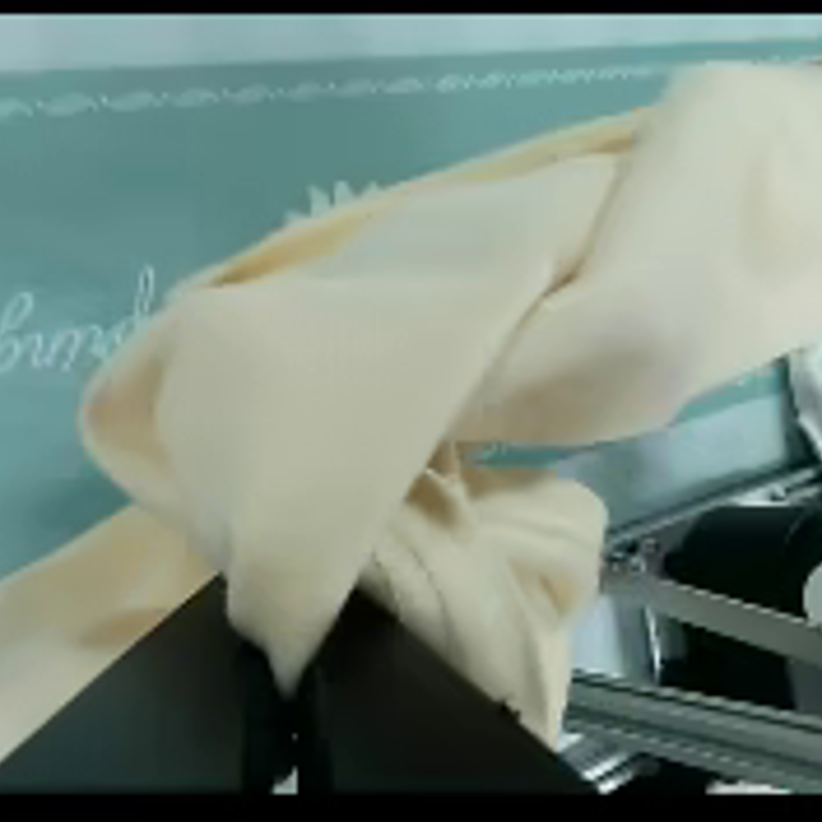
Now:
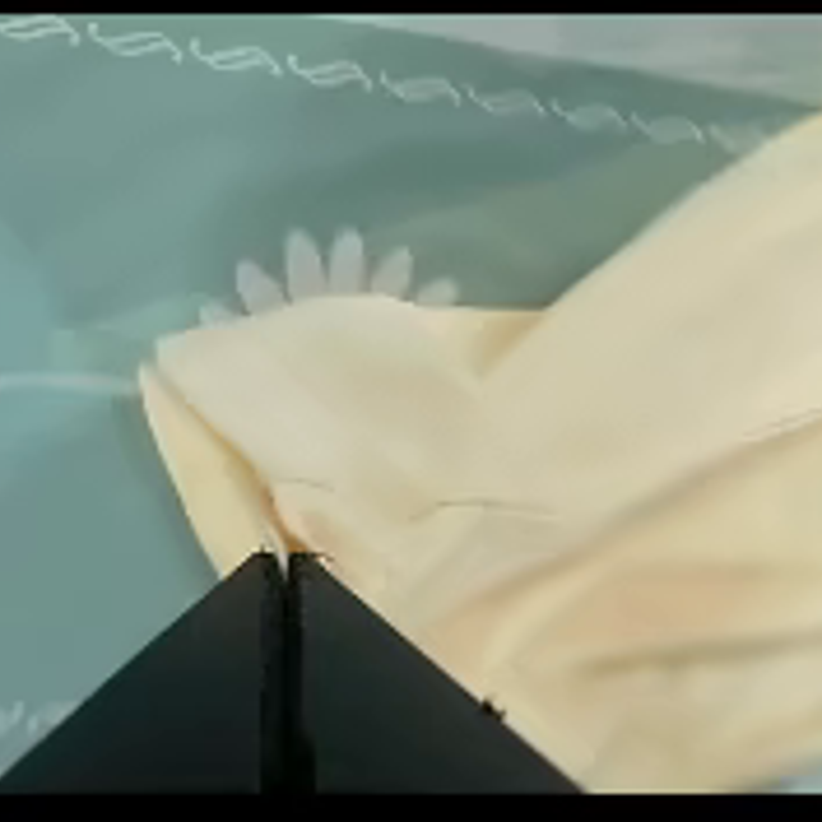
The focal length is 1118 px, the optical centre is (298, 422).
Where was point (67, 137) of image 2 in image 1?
out of view
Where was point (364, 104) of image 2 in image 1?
out of view
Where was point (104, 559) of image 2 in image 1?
out of view
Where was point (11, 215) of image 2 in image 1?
out of view
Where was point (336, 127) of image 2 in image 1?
out of view
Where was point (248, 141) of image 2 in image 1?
out of view
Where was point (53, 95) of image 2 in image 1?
out of view
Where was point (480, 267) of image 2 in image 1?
out of view
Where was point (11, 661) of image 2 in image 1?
out of view
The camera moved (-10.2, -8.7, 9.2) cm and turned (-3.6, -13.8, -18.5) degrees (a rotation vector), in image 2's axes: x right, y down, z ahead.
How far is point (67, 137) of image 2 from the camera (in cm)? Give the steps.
Same point in image 1: out of view, so can't triangulate
Depth ≈ 37.5 cm
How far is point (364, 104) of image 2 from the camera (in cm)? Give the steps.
Same point in image 1: out of view, so can't triangulate
Depth ≈ 40.2 cm
